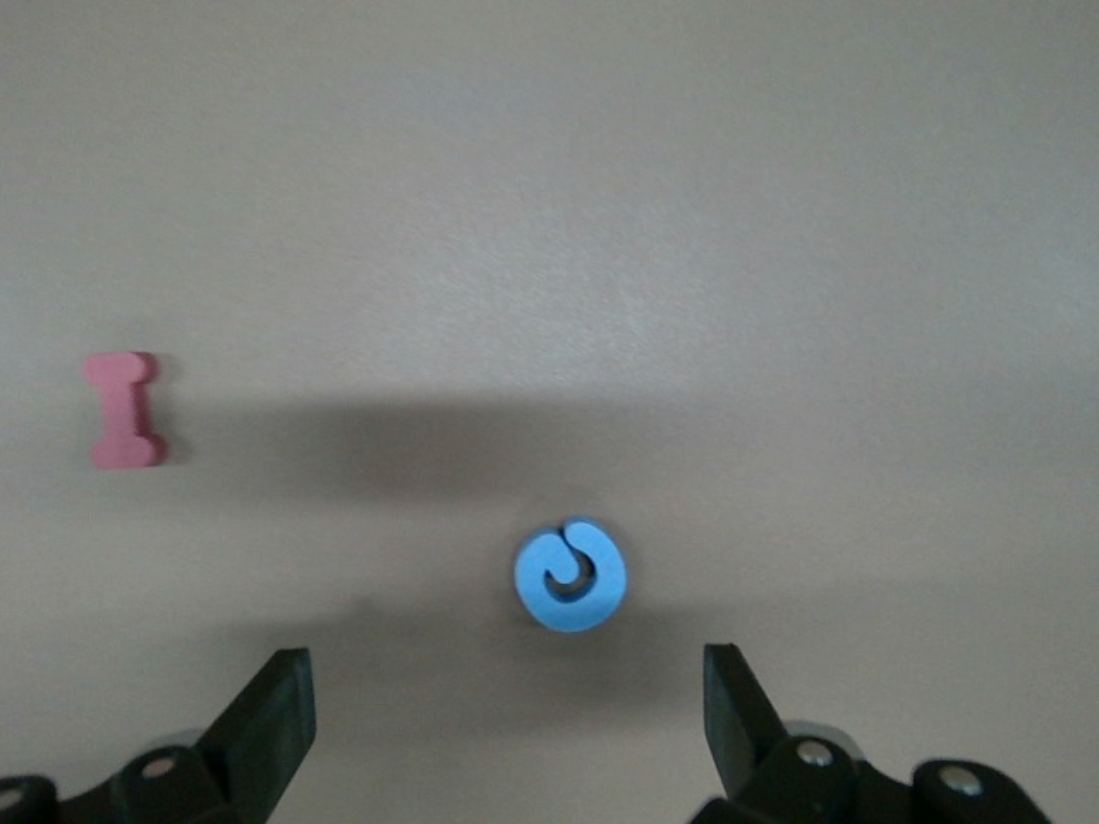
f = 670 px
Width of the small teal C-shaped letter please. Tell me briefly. Approximately 0.030 m.
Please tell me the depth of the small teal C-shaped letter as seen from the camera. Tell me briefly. The small teal C-shaped letter sits about 0.190 m away.
